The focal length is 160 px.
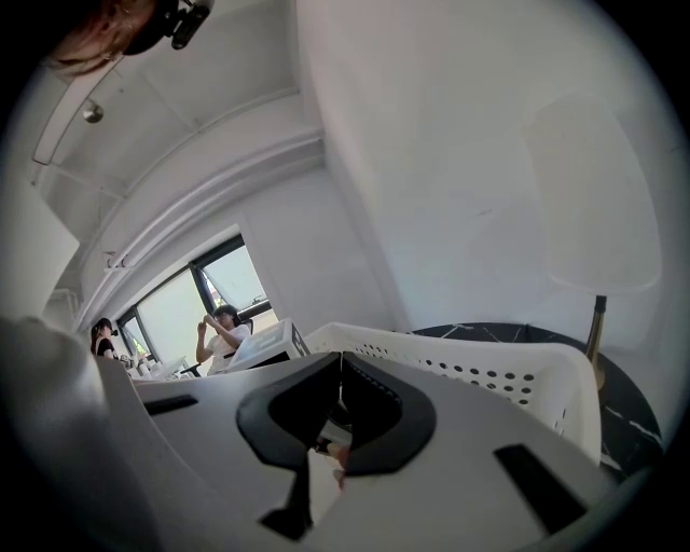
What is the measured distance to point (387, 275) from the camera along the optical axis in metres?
1.204

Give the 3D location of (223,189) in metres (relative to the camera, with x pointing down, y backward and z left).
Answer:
(-0.724, -1.114, 1.046)

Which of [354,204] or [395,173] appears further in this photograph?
[354,204]

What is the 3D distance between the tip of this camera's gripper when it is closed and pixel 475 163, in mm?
452

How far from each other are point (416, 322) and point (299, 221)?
1.324 metres

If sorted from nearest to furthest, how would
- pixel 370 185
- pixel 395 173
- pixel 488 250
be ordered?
pixel 488 250
pixel 395 173
pixel 370 185

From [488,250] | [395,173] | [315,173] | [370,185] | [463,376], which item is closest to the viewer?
[463,376]

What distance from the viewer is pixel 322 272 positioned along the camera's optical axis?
5.076 ft

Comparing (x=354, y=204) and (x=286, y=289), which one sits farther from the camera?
(x=286, y=289)

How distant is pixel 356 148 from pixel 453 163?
607 millimetres

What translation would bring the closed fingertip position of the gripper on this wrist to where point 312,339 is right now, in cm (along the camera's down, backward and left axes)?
(7.5, -19.7, 5.9)

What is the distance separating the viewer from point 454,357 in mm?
128

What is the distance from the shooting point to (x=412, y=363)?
17.2 cm

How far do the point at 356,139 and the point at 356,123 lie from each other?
0.298 feet

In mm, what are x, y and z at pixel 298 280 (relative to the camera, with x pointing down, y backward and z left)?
(70, -1525, 457)

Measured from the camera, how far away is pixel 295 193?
146.2cm

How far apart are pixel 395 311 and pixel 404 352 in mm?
1312

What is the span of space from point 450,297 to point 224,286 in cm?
225.7

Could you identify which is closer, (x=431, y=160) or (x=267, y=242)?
(x=431, y=160)

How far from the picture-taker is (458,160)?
11.90 inches

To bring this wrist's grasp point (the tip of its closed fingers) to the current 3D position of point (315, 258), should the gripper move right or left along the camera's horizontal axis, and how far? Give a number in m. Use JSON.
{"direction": "left", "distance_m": 0.283}

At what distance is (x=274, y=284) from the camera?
4.920ft

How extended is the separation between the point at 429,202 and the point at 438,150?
0.170 metres

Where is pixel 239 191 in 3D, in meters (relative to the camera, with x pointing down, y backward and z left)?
(-0.769, -1.273, 0.989)

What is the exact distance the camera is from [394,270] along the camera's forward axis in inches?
40.74

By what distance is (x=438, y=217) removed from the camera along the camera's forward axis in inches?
18.66

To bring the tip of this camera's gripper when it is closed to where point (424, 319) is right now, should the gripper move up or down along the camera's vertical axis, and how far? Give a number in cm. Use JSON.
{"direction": "down", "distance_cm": 21.9}
